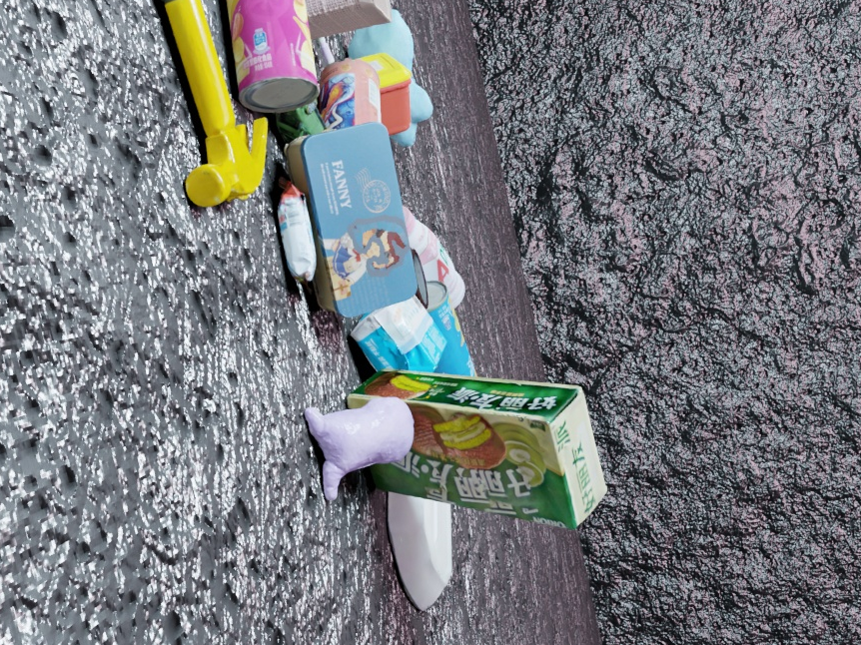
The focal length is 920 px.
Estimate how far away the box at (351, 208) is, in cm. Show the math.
Endpoints: (329, 130), (366, 314)
Real size ≈ 17.4 cm
Size in pixels = √((366 - 329)² + (314 - 130)²) = 188 px
Distance from the camera = focal length · real size / size in pixels = 920 · 17.4 / 188 = 85.1 cm
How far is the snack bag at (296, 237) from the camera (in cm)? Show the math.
Endpoints: (285, 179), (302, 283)
Real size ≈ 9.4 cm
Size in pixels = √((302 - 285)² + (283 - 179)²) = 105 px
Distance from the camera = focal length · real size / size in pixels = 920 · 9.4 / 105 = 82.4 cm
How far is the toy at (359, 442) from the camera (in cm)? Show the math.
Endpoints: (312, 436), (411, 411)
Real size ≈ 9.0 cm
Size in pixels = √((411 - 312)² + (436 - 411)²) = 102 px
Distance from the camera = focal length · real size / size in pixels = 920 · 9.0 / 102 = 81.2 cm
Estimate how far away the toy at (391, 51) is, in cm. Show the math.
Endpoints: (355, 30), (414, 143)
Real size ≈ 16.4 cm
Size in pixels = √((414 - 355)² + (143 - 30)²) = 127 px
Distance from the camera = focal length · real size / size in pixels = 920 · 16.4 / 127 = 118.8 cm
